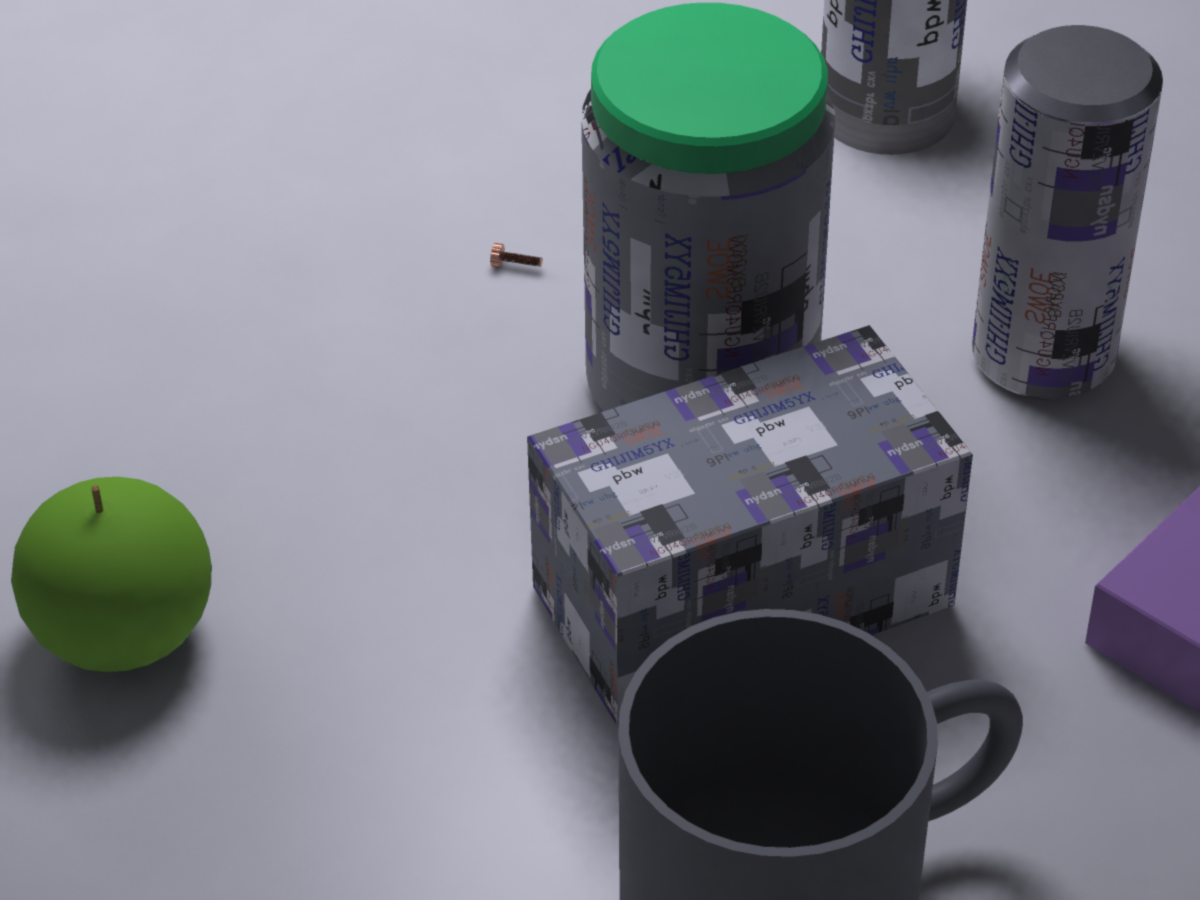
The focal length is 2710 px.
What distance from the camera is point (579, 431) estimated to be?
873 millimetres

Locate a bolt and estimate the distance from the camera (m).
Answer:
(511,257), 1.039 m

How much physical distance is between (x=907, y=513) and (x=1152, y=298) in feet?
0.679

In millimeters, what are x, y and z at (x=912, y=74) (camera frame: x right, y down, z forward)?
(123, -147, 1063)

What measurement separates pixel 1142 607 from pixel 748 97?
20.9 centimetres

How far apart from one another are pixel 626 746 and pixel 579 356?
265mm

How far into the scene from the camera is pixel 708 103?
2.900 feet

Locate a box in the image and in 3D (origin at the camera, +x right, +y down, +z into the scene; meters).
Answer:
[748,505], at (0.047, 0.017, 0.849)

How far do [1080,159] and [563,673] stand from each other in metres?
0.243

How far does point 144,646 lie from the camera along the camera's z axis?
2.858 ft

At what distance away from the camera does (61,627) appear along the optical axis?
2.836ft

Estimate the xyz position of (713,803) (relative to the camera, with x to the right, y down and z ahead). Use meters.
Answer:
(0.036, 0.111, 0.852)

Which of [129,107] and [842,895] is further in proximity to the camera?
[129,107]

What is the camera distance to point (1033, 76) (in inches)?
35.65

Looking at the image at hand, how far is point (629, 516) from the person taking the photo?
846 millimetres

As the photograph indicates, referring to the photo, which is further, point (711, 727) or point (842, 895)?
point (711, 727)

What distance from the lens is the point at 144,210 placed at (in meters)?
1.070

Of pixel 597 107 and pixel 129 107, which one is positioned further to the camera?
pixel 129 107

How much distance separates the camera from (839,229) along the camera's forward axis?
105.8cm
